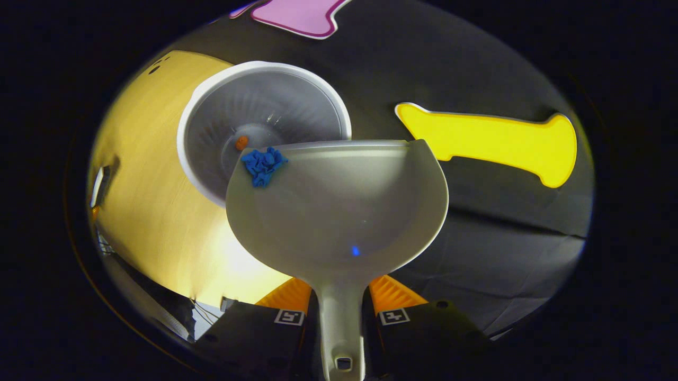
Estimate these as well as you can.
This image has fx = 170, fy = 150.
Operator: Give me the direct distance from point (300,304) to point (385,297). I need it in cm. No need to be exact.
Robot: 5 cm.
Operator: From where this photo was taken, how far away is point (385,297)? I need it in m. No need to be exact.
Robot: 0.09 m.
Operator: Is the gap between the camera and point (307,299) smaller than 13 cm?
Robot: Yep.
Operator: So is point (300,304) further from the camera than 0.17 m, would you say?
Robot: Nope.
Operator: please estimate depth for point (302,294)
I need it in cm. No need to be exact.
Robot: 9 cm.
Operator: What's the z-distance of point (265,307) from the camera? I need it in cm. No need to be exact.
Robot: 6 cm.
